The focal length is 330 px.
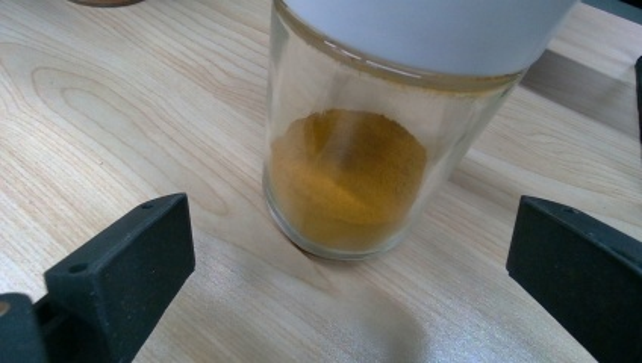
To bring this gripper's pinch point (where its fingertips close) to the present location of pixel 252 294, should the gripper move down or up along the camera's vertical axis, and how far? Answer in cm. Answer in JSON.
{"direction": "down", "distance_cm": 3.7}

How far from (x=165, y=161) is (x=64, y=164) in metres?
0.042

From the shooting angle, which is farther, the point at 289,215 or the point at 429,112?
the point at 289,215

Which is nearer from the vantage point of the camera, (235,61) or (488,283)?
(488,283)

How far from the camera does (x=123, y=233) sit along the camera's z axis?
0.066 m

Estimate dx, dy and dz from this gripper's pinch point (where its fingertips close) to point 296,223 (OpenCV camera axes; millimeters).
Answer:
(-18, 10, 16)

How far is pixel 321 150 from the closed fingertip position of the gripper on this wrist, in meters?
0.024

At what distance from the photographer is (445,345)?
0.126m

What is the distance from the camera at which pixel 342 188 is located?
0.341 feet

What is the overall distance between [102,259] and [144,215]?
1.8 cm

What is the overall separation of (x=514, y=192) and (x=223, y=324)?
6.51 inches

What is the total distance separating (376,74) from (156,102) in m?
0.151

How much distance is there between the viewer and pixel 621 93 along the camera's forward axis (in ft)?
0.939

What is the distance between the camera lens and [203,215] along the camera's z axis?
143mm

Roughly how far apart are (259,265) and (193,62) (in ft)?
0.477

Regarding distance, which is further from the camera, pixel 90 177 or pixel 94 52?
pixel 94 52

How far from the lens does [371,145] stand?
3.50 inches

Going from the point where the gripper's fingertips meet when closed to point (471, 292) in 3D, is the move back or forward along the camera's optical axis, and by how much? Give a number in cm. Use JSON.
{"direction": "forward", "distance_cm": 3.0}

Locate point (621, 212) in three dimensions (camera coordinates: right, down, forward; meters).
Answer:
(0.176, 0.018, 0.191)

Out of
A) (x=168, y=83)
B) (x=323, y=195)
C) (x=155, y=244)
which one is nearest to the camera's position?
(x=155, y=244)

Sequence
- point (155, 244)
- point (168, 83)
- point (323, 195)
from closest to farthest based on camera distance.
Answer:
point (155, 244) → point (323, 195) → point (168, 83)

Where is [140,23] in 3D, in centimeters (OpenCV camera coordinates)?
(-12.6, -11.0, 22.7)

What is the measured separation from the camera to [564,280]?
7.5 cm

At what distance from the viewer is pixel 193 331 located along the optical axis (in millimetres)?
114

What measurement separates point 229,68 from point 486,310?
19.5 cm

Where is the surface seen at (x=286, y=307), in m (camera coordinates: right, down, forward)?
(-0.013, 0.048, 0.124)

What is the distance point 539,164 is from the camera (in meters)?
0.205
